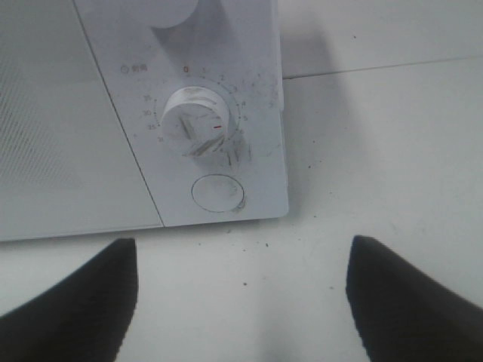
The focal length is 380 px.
In reality, the round door-release button is 3.5 cm wide.
Edge to edge, the round white dial at pixel x=195, y=120 spans 3.5 cm.
The direct distance between the round white dial at pixel x=195, y=120 and the round door-release button at pixel x=216, y=192 works out to 7.2 cm.
